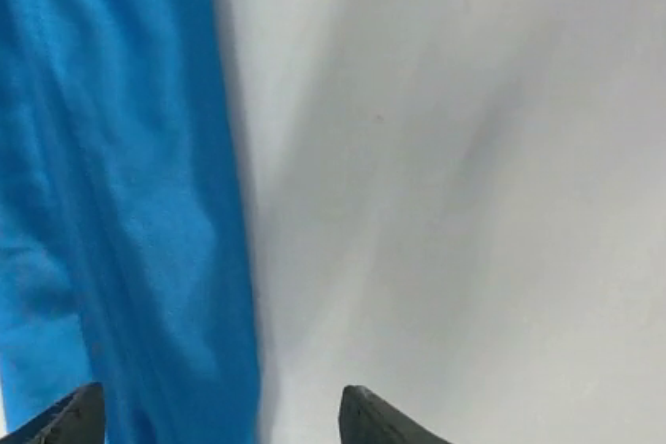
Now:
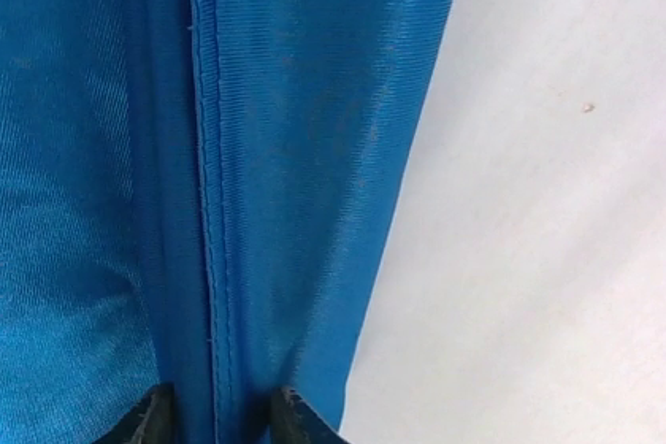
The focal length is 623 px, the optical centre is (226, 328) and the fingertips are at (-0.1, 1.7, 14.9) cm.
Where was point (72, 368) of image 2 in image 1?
[67, 358]
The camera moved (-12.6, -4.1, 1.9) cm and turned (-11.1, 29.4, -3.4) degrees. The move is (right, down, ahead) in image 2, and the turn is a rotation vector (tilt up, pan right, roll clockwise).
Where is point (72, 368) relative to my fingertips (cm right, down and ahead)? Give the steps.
In image 1: (67, 358)
Lens distortion: small
With the camera's turn undone = (67, 358) rotated by (11.1, -29.4, 3.4) degrees = (-374, 198)
Shift in x = -374 - 72 = -446 px
Pixels from centre = -374 - 226 = -600 px
Depth = (focal length * move right - pixels from centre * move ahead) / shift = (623 * (-12.6) - (-600) * 1.9) / (-446) = (-7849.8 - (-1140)) / (-446) = -6709.8 / (-446) = 15.0 cm
Right of the camera = (x - centre x) * depth / focal length = (72 - 226) * 15.0 / 623 = -3.7 cm
Down from the camera = (y - centre y) * depth / focal length = (368 - 328) * 15.0 / 623 = 1.0 cm
From the fingertips = (right, down, depth) - fingertips = (-3.7, 1.0, 15.0) - (-0.1, 1.7, 14.9) = (-3.6, -0.7, 0.1) cm
Is that point where the fingertips would close? maybe
